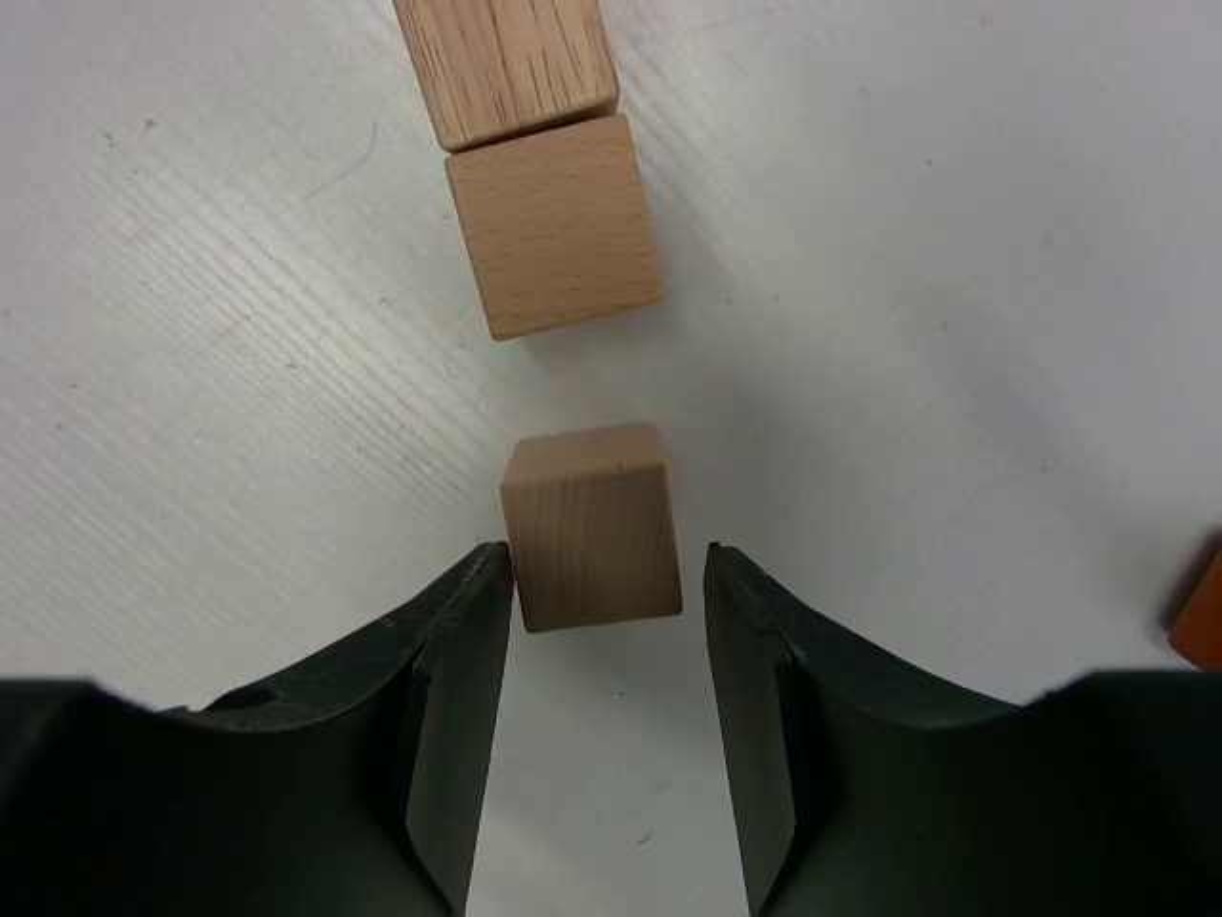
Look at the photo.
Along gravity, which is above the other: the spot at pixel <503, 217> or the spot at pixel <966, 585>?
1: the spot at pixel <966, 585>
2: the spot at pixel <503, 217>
2
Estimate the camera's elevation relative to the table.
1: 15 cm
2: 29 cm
1
